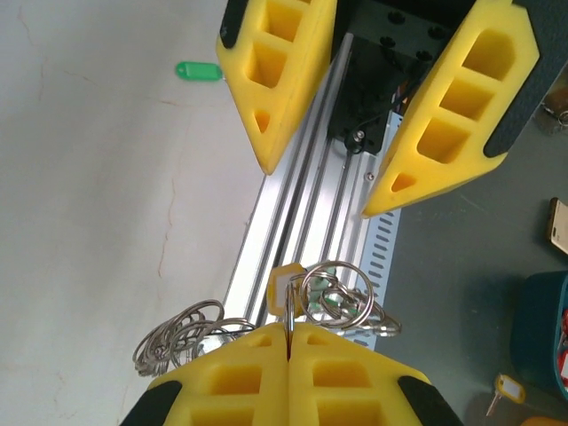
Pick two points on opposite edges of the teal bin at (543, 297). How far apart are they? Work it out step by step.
Actual span ≈ 13.2 cm
Opposite edges: (539, 274), (539, 387)
Apparent span = 387 - 274 = 113 px
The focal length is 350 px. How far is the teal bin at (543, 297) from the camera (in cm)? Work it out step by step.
Depth = focal length * actual span / apparent span = 350 * 13.2 / 113 = 40.9 cm
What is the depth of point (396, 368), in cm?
6.7
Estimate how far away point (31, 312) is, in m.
0.277
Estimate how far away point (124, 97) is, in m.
0.336
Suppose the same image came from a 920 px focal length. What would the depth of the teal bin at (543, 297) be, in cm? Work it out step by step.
Depth = focal length * actual span / apparent span = 920 * 13.2 / 113 = 107.5 cm
